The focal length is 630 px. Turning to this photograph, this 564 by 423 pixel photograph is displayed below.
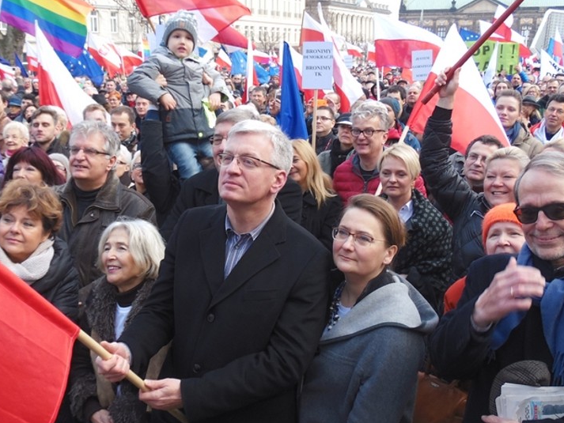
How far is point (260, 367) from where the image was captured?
2197 mm

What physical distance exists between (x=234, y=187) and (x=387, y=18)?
8.17 m

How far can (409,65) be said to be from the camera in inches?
386

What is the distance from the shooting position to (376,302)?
90.0 inches

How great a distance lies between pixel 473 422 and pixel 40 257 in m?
1.97

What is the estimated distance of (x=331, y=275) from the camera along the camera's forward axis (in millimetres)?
2457

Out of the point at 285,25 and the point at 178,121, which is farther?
the point at 285,25

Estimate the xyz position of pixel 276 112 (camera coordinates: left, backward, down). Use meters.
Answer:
(0.11, -11.31, -1.79)

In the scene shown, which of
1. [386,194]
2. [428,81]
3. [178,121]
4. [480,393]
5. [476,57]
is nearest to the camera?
[480,393]

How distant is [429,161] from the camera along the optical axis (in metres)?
3.84

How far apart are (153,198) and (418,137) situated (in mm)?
3827

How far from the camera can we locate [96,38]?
48.6 feet

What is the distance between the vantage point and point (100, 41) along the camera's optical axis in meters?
15.0

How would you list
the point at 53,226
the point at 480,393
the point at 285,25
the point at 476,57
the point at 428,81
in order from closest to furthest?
the point at 480,393
the point at 53,226
the point at 428,81
the point at 476,57
the point at 285,25

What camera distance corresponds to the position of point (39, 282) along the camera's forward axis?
283cm

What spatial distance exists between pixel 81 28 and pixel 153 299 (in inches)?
257

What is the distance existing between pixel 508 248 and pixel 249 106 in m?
2.12

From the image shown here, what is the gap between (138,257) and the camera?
2.82 metres

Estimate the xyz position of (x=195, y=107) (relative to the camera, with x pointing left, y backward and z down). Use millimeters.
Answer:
(717, -5145, -867)

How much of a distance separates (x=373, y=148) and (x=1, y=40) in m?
28.6

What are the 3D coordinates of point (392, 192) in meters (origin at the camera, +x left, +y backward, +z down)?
(-0.65, -3.75, -0.11)

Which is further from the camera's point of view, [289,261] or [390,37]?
[390,37]

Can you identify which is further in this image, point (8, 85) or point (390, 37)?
point (8, 85)
